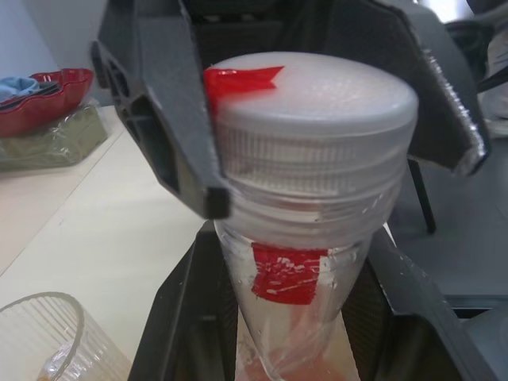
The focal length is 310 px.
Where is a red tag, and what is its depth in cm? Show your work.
Pixel: (288, 271)
Edge pixels: (257, 272), (317, 277)
Span in pixels = √((317 − 257)² + (277 − 272)²) = 60 px
Physical span ≈ 1.1 cm
Depth = focal length × physical span / span in pixels = 310 × 1.1 / 60 = 5.7 cm
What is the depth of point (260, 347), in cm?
7.4
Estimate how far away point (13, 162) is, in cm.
50.6
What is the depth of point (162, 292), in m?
0.06
